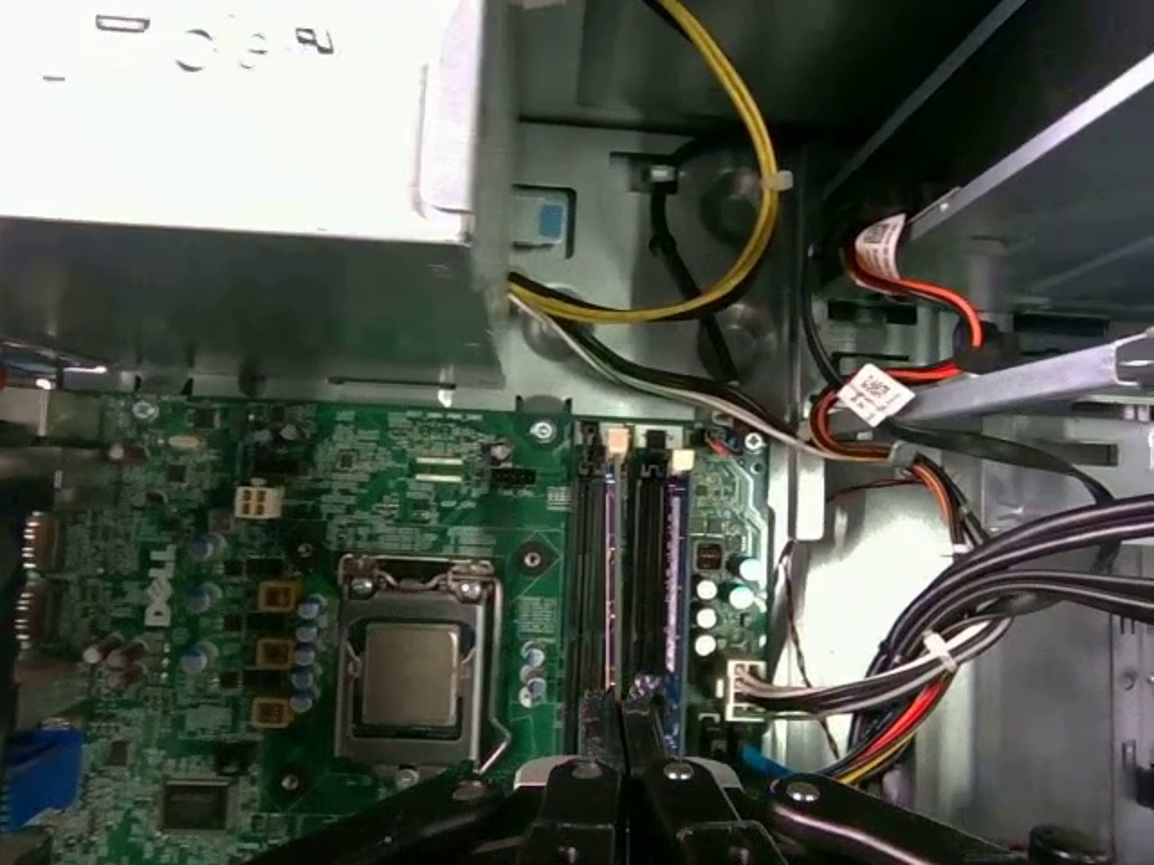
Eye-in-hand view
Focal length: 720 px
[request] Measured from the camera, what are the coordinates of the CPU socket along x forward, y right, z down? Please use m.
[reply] (0.231, -0.050, 0.057)
